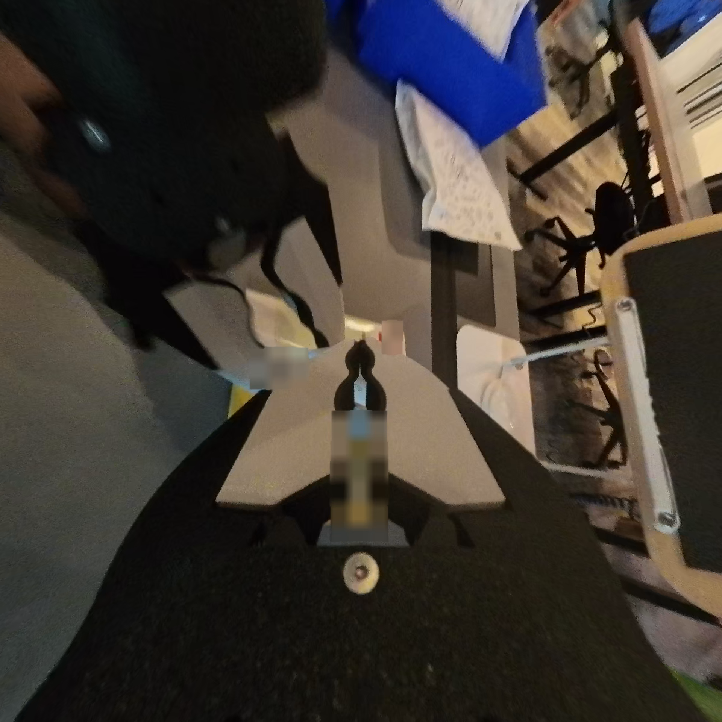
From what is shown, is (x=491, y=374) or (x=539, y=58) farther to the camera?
(x=539, y=58)

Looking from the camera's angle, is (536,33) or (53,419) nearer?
(53,419)

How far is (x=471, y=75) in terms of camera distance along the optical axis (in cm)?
41.0

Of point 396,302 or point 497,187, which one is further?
point 497,187

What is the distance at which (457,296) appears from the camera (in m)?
0.430

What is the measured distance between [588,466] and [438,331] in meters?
2.091

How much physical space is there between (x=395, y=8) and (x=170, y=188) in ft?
1.382

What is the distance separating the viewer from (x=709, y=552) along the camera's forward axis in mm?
248

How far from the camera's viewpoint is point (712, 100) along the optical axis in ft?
10.829

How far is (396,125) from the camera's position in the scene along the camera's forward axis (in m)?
0.421

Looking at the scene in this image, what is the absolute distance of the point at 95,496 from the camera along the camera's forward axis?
195 mm

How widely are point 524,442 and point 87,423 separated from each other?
0.490 metres

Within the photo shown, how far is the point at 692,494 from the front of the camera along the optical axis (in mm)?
256

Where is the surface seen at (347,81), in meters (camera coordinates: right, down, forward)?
(-0.017, -0.355, 0.384)

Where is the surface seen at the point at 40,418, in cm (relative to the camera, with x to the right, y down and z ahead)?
(-19.9, 3.6, 18.8)

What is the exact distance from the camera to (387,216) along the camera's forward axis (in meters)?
0.382

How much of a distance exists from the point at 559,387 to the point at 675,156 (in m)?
1.229

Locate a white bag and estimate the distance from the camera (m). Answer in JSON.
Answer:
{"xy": [461, 176], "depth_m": 0.441}
